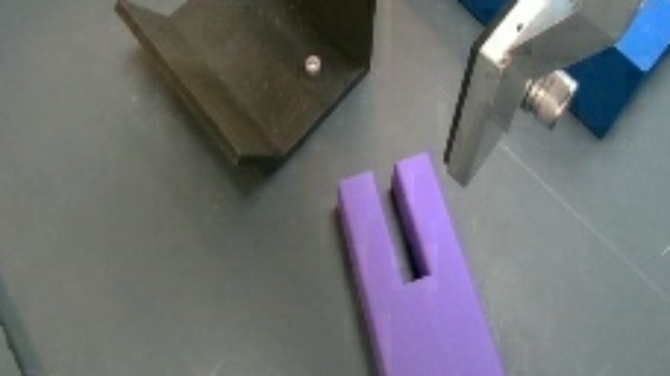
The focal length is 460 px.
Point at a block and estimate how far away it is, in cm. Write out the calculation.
Location: (436, 353)
Edge pixels: (367, 317), (472, 282)
Size in pixels = √((472 − 367)² + (317 − 282)²) = 111 px
Physical size ≈ 5.3 cm
Depth = focal length × physical size ÷ size in pixels = 460 × 5.3 ÷ 111 = 22.0 cm
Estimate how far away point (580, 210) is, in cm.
26.1
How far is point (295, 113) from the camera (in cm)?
28.1
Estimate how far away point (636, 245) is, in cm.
25.2
